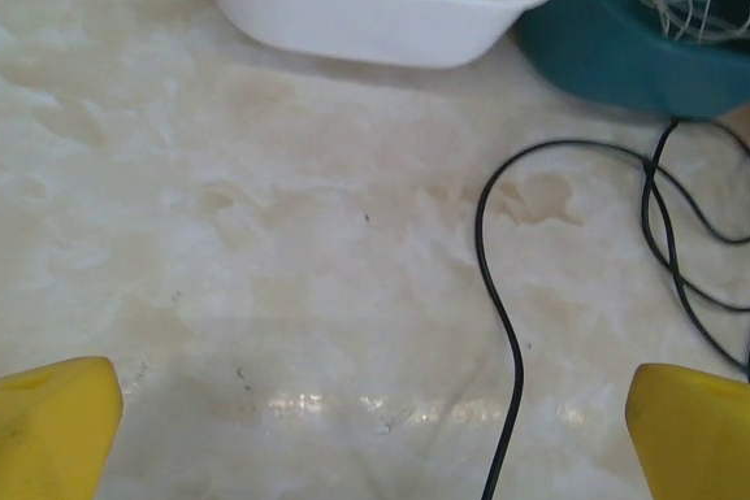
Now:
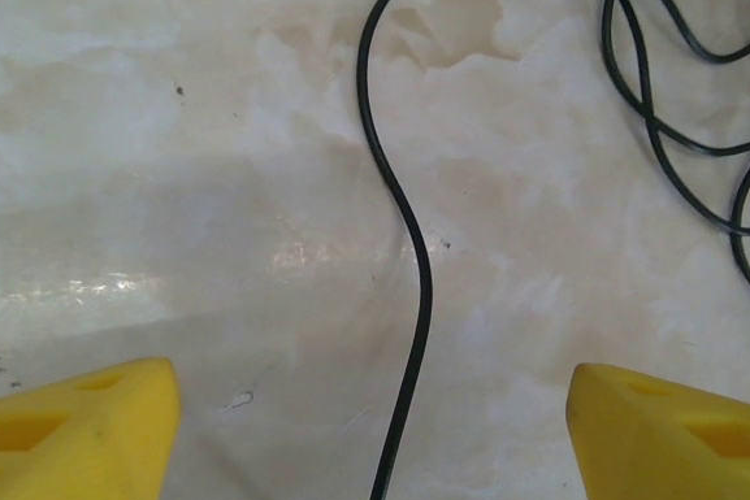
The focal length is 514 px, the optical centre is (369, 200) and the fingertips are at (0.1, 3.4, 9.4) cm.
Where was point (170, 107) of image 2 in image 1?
[361, 227]
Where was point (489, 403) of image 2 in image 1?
[557, 471]
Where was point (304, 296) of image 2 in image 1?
[431, 364]
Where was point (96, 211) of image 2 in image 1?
[309, 285]
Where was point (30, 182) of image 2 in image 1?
[275, 260]
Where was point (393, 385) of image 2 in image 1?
[493, 437]
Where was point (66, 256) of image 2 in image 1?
[289, 309]
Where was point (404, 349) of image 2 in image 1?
[504, 406]
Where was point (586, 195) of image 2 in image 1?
[631, 326]
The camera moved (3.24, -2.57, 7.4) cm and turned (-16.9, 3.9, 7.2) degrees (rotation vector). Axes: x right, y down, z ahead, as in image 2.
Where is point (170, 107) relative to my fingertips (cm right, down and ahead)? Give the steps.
In image 1: (361, 227)
Lens distortion: small
Corrected for the turn = (361, 227) rotated by (16.9, -3.9, -7.2) degrees = (319, 76)
Parallax in x = 319 - 170 = 149 px
Pixels from centre = 319 - 369 = -50 px
Depth = (focal length · move right - pixels from centre · move ahead) / parallax = (514 · 3.24 - (-50) · 7.4) / 149 = (1665.36 - (-370)) / 149 = 2035.36 / 149 = 13.7 cm
Right of the camera = (x - centre x) · depth / focal length = (170 - 369) · 13.7 / 514 = -5.3 cm
Down from the camera = (y - centre y) · depth / focal length = (107 - 200) · 13.7 / 514 = -2.5 cm
From the fingertips = (right, down, depth) - fingertips = (-5.3, -2.5, 13.7) - (0.1, 3.4, 9.4) = (-5.4, -5.9, 4.3) cm
Would closing now pinch that exact spot? no
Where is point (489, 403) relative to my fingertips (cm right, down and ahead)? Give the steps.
In image 1: (557, 471)
Lens distortion: small
Corrected for the turn = (557, 471) rotated by (16.9, -3.9, -7.2) degrees = (523, 276)
Parallax in y = 276 - 403 = -127 px
Pixels from centre = 276 - 200 = 76 px
Depth = (focal length · move down - pixels from centre · move ahead) / parallax = (514 · (-2.57) - 76 · 7.4) / (-127) = (-1320.98 - 562.4) / (-127) = -1883.38 / (-127) = 14.8 cm
Right of the camera = (x - centre x) · depth / focal length = (489 - 369) · 14.8 / 514 = 3.5 cm
Down from the camera = (y - centre y) · depth / focal length = (403 - 200) · 14.8 / 514 = 5.8 cm
From the fingertips = (right, down, depth) - fingertips = (3.5, 5.8, 14.8) - (0.1, 3.4, 9.4) = (3.4, 2.4, 5.4) cm
Would closing now pinch that exact spot? no
